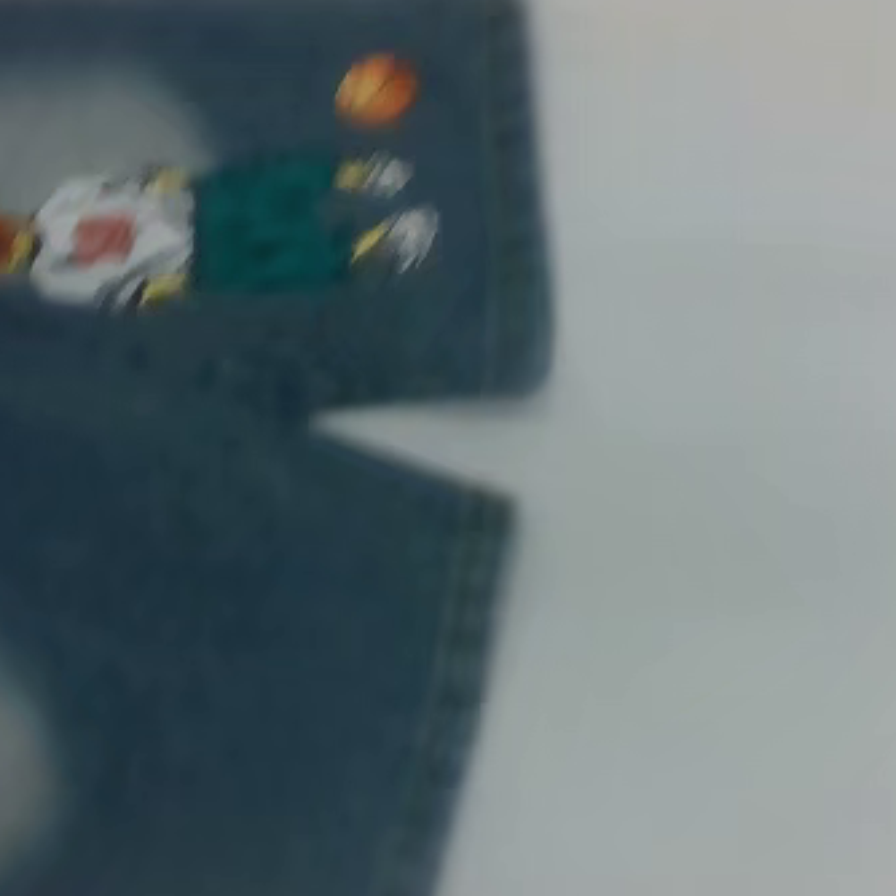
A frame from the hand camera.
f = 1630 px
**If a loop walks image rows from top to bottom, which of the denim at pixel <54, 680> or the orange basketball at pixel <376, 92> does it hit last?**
the denim

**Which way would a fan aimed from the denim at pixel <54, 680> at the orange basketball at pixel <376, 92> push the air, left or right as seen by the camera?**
right

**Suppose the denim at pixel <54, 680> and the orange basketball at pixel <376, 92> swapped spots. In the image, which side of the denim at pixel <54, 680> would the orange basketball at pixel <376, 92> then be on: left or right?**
left

